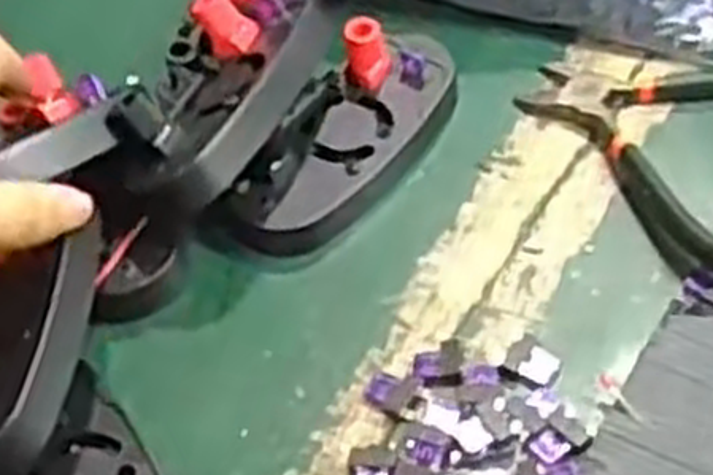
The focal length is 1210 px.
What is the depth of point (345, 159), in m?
0.46
